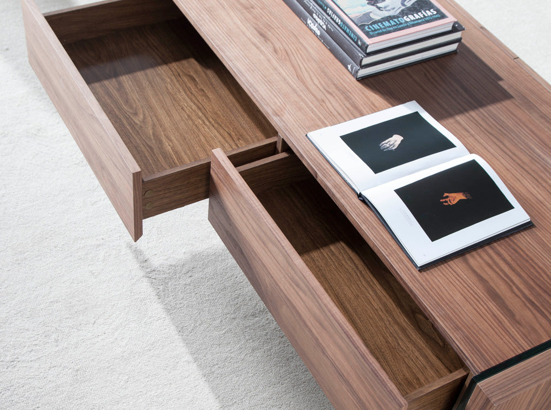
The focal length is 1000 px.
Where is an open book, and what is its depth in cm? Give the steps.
Location: (421, 182)
Edges: (331, 126), (503, 235)
Apparent size = sqrt((503 - 331)^2 + (235 - 126)^2) = 204 px
Actual size: about 33.6 cm
Depth = focal length * actual size / apparent size = 1000 * 33.6 / 204 = 164.7 cm
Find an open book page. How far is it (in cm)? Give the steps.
Location: (447, 209)
Edges: (380, 216), (517, 202)
Apparent size = sqrt((517 - 380)^2 + (216 - 202)^2) = 138 px
Actual size: about 22.3 cm
Depth = focal length * actual size / apparent size = 1000 * 22.3 / 138 = 161.6 cm
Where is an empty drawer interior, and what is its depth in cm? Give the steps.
Location: (363, 289)
Edges: (252, 166), (454, 400)
Apparent size = sqrt((454 - 252)^2 + (400 - 166)^2) = 309 px
Actual size: about 54.5 cm
Depth = focal length * actual size / apparent size = 1000 * 54.5 / 309 = 176.4 cm
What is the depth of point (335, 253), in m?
1.829
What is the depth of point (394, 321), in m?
1.732
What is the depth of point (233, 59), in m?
1.842
